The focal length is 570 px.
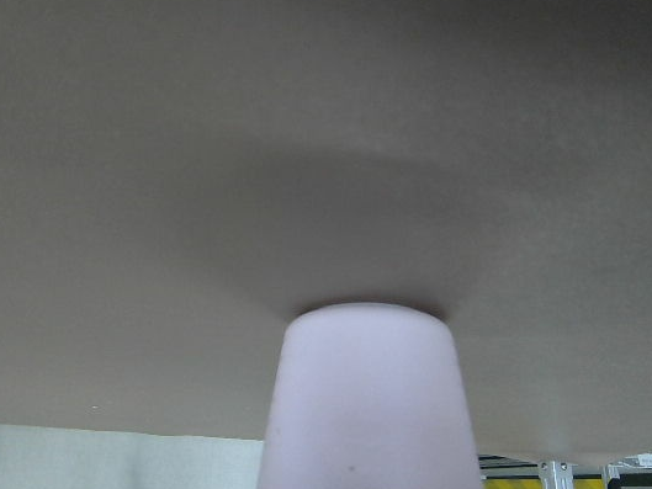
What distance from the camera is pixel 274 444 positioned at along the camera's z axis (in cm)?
15.6

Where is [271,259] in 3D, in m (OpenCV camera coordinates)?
(-0.014, 0.004, 0.149)

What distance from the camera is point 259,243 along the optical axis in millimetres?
139

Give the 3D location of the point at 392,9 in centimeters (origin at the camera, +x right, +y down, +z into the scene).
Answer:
(0.8, -2.9, 7.1)

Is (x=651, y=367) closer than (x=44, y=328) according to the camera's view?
No

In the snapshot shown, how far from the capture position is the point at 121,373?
0.311 m

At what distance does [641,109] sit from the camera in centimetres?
8.8

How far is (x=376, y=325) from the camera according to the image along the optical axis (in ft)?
0.553

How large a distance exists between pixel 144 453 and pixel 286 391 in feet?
3.782

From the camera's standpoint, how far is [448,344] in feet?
0.596

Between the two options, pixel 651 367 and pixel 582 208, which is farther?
pixel 651 367

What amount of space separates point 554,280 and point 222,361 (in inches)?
6.57

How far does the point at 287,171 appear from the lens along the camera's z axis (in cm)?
10.7

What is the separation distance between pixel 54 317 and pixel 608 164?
18.6 cm

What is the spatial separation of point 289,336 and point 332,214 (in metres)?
0.073

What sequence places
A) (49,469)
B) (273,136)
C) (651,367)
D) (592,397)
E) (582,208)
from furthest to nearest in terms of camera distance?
1. (49,469)
2. (592,397)
3. (651,367)
4. (582,208)
5. (273,136)

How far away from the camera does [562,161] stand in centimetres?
10.2

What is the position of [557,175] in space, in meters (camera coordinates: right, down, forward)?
(0.042, -0.013, 0.107)

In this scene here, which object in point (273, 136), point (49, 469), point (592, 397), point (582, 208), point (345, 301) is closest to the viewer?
point (273, 136)

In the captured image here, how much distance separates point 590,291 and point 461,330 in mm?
54

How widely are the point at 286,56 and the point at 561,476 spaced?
0.886 metres

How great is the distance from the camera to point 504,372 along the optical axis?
0.277 metres

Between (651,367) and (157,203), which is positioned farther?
(651,367)
